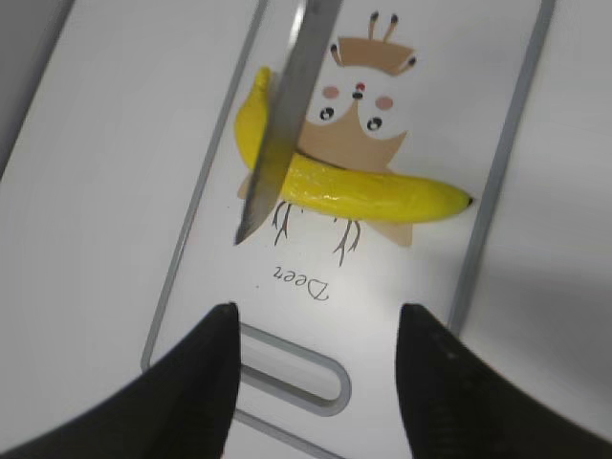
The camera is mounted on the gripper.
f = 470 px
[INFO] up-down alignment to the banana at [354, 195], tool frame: 1.0 inches down.
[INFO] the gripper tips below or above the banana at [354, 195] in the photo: Below.
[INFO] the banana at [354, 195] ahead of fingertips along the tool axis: 7.7 inches.
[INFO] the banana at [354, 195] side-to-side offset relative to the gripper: 1.1 inches to the right.
